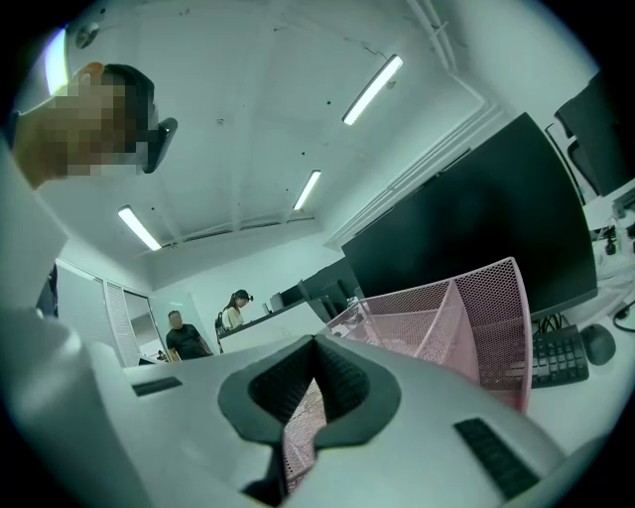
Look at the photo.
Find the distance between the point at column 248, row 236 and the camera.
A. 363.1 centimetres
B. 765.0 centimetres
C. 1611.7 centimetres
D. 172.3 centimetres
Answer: A
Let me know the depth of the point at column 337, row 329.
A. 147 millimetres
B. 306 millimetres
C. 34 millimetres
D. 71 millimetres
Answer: B
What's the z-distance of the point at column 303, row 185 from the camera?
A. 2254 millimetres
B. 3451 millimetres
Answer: B
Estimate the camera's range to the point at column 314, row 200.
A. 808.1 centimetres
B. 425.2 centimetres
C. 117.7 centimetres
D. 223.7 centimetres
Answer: B
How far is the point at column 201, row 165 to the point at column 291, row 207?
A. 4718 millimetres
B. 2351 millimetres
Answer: B
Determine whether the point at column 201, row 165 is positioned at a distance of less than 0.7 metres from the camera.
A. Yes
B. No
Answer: B
